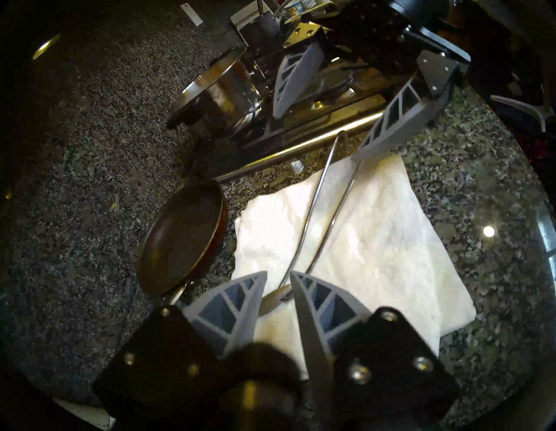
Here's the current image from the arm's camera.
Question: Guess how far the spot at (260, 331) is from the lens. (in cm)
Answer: 16.5 centimeters

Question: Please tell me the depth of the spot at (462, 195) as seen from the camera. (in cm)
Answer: 17.6 centimeters

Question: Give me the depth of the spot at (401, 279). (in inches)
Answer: 5.1 inches

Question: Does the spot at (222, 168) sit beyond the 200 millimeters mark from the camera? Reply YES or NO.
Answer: YES

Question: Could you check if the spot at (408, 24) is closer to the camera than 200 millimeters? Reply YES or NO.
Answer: YES

